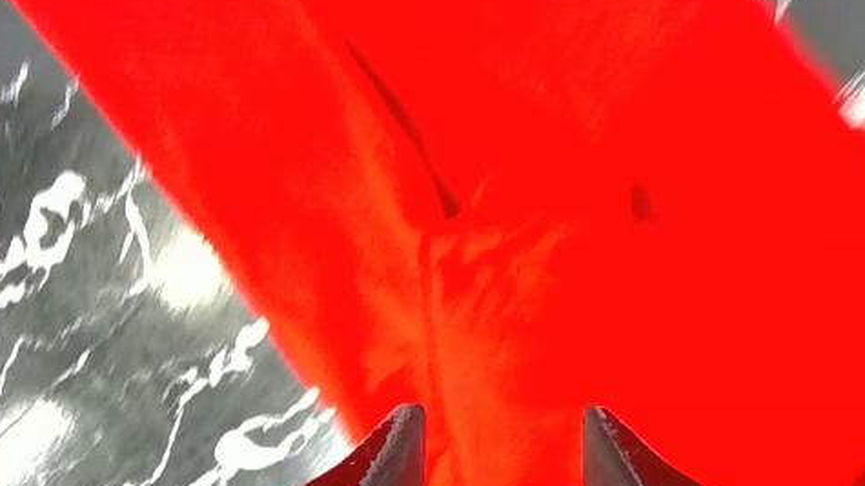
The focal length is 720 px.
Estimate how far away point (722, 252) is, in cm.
26.4
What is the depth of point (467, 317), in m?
0.268
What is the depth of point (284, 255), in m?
0.285
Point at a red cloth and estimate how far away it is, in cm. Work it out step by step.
Pixel: (521, 175)
Opposite edges: (292, 362), (774, 26)
Size in pixels = √((774 - 292)² + (362 - 26)²) = 588 px
True size ≈ 22.6 cm
Depth = focal length × true size / size in pixels = 720 × 22.6 / 588 = 27.7 cm
